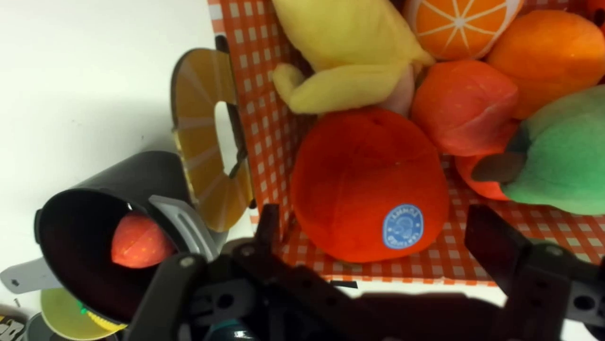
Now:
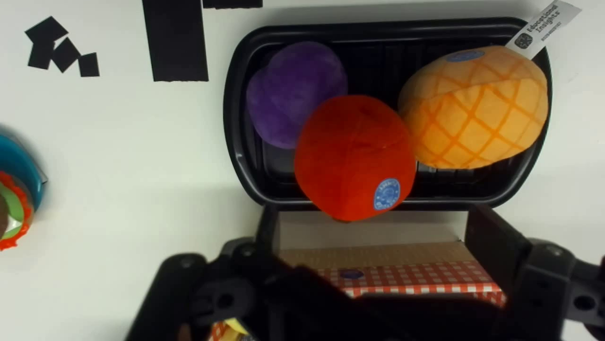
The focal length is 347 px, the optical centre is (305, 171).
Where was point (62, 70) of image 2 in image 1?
out of view
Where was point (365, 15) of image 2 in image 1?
out of view
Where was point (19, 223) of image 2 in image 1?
out of view
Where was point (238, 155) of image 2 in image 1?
out of view
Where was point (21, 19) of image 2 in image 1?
out of view
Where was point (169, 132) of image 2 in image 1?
out of view
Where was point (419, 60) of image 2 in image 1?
out of view
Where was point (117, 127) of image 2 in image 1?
out of view
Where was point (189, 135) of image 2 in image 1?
out of view
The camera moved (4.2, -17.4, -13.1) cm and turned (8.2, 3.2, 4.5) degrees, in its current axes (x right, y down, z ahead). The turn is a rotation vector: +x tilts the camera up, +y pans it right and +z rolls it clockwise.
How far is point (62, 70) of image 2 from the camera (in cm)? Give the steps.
In image 1: out of view, so can't triangulate
Depth by eye ≈ 31.7 cm
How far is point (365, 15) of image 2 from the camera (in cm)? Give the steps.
In image 1: out of view, so can't triangulate
Depth by eye ≈ 28.5 cm
